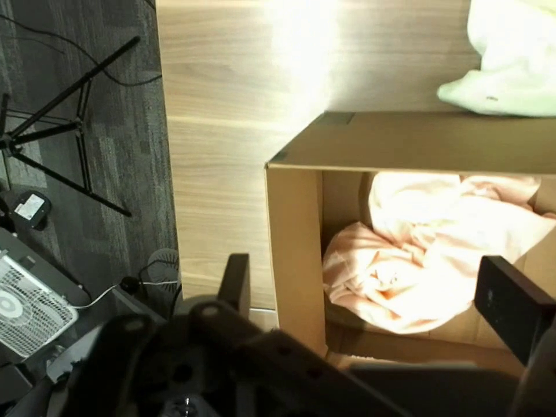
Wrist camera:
What is the direct line distance between the crumpled peach garment seen at <427, 255> and the surface at <24, 47>? In cm, please. Answer in a sentence.
Taking depth into account, the crumpled peach garment seen at <427, 255> and the surface at <24, 47> are 164.9 cm apart.
depth from camera for the surface at <463, 330>
In cm, please. Answer in a sentence.
The surface at <463, 330> is at a depth of 65.5 cm.
What depth does the camera see the crumpled peach garment seen at <427, 255> at? In cm, please. Answer in a sentence.
The range from the camera to the crumpled peach garment seen at <427, 255> is 55.6 cm.
Distance of the surface at <14, 112> relative to the surface at <70, 125>? In cm, please. Answer in a sentence.
Going straight from the surface at <70, 125> to the surface at <14, 112> covers 34.9 cm.
does the surface at <14, 112> sit further than 90 cm away from the lens
Yes or no?
yes
depth from camera for the surface at <121, 264>
In cm, please. Answer in a sentence.
The distance from the camera to the surface at <121, 264> is 183.0 cm.
